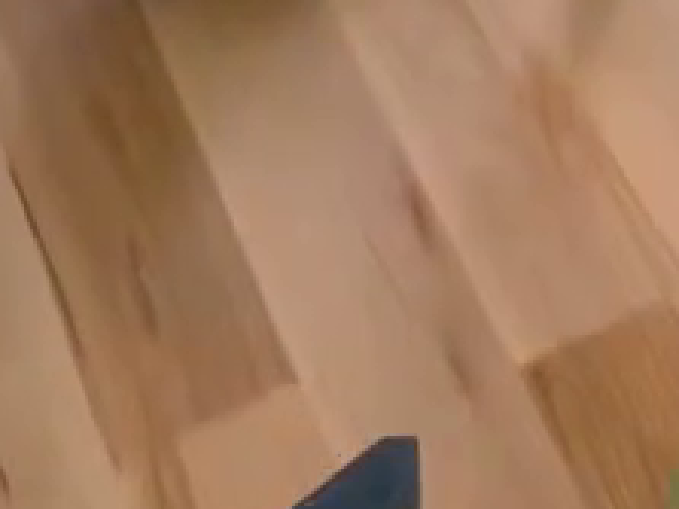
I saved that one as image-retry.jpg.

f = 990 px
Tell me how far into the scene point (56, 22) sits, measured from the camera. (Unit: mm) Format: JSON {"estimate_mm": 265}
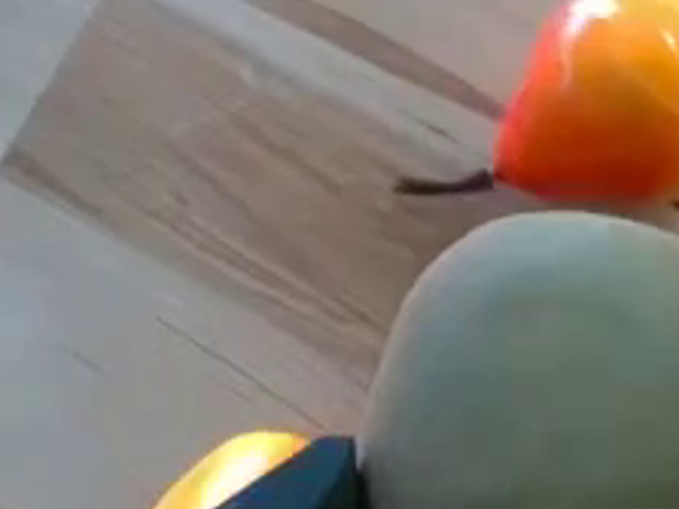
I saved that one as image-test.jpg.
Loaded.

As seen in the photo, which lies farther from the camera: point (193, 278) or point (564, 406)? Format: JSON {"estimate": "point (193, 278)"}
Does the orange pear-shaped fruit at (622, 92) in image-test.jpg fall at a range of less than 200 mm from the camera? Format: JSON {"estimate": true}
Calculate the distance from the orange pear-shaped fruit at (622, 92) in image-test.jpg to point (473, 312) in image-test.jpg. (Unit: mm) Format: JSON {"estimate_mm": 34}
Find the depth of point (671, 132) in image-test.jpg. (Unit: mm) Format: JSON {"estimate_mm": 116}
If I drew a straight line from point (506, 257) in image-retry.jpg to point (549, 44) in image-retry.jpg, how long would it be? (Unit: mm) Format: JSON {"estimate_mm": 58}
